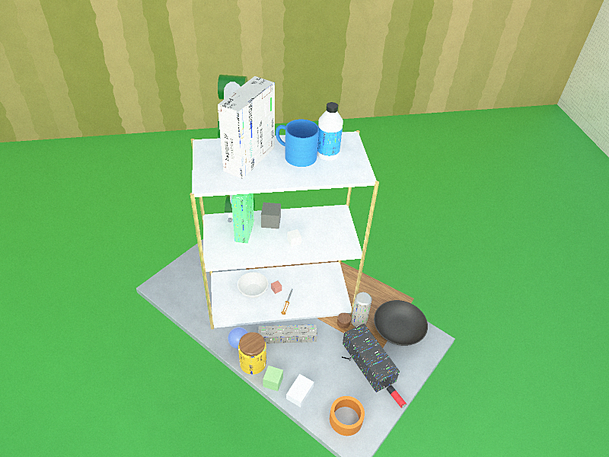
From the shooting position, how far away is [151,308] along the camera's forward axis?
2.77 meters

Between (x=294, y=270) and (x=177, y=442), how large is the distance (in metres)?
1.05

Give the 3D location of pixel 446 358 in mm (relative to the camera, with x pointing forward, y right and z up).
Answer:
(2630, 733, -670)

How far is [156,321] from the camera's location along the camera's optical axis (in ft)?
8.90

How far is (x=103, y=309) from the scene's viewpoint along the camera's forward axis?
2.75 m

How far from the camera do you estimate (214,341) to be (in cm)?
164.1

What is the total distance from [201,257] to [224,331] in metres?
0.36

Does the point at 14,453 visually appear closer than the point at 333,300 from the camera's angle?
No

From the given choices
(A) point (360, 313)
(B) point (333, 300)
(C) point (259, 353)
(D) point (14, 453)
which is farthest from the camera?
(D) point (14, 453)

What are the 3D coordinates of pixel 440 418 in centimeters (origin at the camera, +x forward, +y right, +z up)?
(240.2, 64.0, -89.5)

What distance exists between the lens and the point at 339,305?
5.732 feet

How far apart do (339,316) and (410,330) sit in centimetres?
24.0

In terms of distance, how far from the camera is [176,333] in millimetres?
2667

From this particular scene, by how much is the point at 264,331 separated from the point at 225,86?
90.2 cm

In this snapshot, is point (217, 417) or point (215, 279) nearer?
point (215, 279)

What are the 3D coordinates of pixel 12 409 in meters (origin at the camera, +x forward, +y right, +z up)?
(2.346, -1.343, -0.832)

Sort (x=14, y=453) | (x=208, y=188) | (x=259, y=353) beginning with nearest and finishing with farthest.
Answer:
(x=208, y=188), (x=259, y=353), (x=14, y=453)

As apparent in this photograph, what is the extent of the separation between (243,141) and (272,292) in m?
0.69

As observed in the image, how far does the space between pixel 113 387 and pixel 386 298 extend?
4.791ft

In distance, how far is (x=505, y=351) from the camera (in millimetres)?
2674

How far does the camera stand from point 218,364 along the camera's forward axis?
255.1 cm

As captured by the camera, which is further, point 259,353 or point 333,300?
point 333,300

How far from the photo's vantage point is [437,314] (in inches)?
111.03
